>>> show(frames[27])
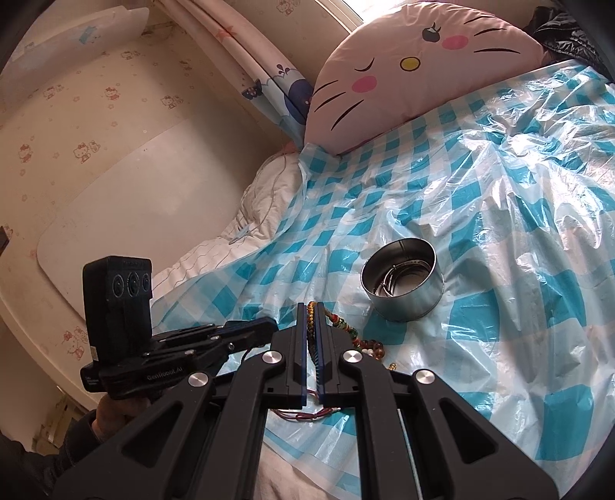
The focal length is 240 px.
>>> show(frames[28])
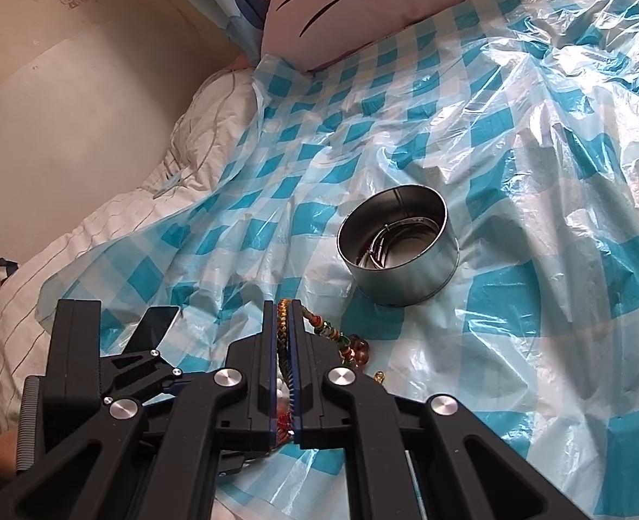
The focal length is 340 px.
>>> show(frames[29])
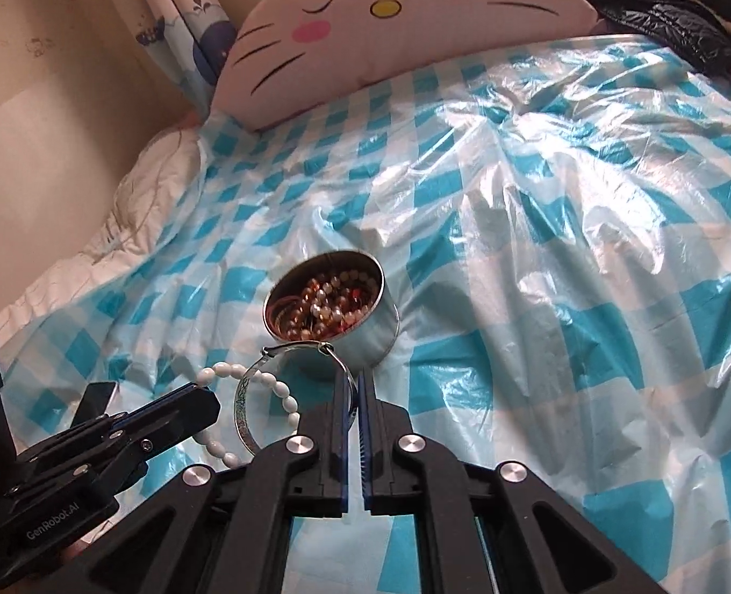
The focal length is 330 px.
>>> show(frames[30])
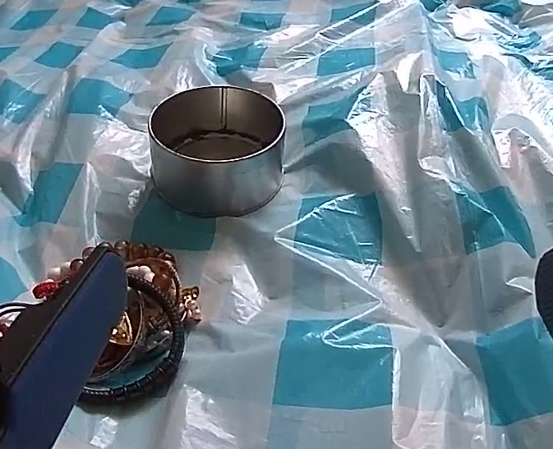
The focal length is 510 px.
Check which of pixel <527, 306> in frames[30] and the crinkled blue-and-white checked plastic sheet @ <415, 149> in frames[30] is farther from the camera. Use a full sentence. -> Comparing the crinkled blue-and-white checked plastic sheet @ <415, 149> in frames[30] and pixel <527, 306> in frames[30], the more distant object is the crinkled blue-and-white checked plastic sheet @ <415, 149> in frames[30].
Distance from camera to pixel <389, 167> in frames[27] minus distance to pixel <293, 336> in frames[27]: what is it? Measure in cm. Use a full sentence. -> The additional distance from the camera to pixel <389, 167> in frames[27], beyond pixel <293, 336> in frames[27], is 52.7 centimetres.
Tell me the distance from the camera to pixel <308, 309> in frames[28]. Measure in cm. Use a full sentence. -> Pixel <308, 309> in frames[28] has a depth from the camera of 31.5 centimetres.
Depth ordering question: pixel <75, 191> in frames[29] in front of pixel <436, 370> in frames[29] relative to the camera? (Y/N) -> N.
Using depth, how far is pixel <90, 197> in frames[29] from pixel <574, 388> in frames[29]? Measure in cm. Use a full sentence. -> From pixel <90, 197> in frames[29] to pixel <574, 388> in frames[29] it is 111.6 centimetres.
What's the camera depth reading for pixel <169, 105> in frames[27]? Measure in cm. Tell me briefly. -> Pixel <169, 105> in frames[27] sits 89.8 centimetres from the camera.
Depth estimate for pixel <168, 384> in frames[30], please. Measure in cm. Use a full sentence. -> Relative to the camera, pixel <168, 384> in frames[30] sits at a depth of 24.8 centimetres.
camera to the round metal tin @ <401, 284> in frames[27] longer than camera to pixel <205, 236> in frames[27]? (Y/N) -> N.
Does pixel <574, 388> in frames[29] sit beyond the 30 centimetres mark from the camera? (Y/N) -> N.
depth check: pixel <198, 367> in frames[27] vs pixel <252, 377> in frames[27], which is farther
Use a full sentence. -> Of pixel <198, 367> in frames[27] and pixel <252, 377> in frames[27], the camera is farther from pixel <198, 367> in frames[27].
